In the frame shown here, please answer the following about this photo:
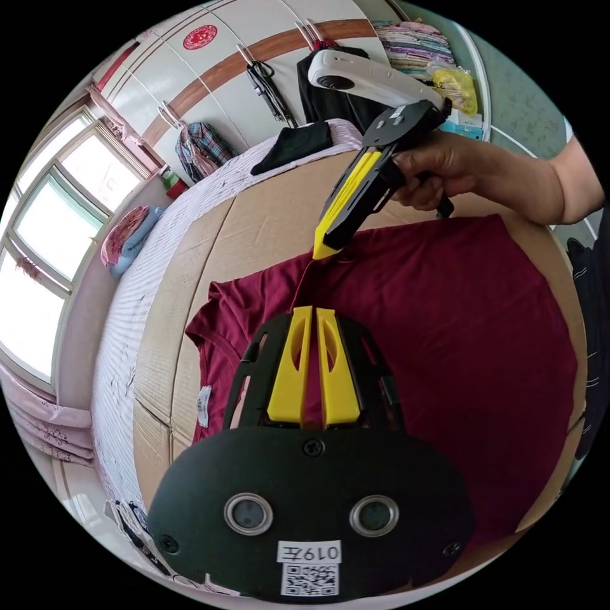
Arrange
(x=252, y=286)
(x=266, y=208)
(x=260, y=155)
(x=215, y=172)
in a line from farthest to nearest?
(x=215, y=172) > (x=260, y=155) > (x=266, y=208) > (x=252, y=286)

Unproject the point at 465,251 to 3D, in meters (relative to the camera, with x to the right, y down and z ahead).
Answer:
(0.308, -0.113, 0.260)

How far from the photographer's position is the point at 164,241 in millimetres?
1164

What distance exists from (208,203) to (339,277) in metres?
1.224

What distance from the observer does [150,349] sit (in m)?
0.562

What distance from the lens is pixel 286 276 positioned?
1.205ft

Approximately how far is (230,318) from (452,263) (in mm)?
493

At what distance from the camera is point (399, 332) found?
0.874 ft

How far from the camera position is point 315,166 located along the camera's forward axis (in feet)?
1.937

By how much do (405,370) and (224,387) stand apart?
0.358 meters

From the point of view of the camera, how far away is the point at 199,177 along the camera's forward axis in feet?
7.001

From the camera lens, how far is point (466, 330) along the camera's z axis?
222mm

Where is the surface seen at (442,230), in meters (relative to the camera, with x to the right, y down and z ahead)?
(0.279, -0.163, 0.290)

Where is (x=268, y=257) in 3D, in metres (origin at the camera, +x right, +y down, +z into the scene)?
(-0.107, -0.139, 0.461)

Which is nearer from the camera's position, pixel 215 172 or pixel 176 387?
pixel 176 387

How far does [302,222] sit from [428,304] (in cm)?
38.0

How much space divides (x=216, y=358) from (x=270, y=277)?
0.762 feet

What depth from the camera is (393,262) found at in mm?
311

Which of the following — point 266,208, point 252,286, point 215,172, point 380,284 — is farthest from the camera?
point 215,172

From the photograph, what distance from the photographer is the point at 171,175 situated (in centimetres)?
224.9

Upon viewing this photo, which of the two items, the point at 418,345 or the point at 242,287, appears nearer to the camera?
the point at 418,345

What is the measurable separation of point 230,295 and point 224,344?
4.75 inches

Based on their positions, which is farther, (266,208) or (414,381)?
(266,208)
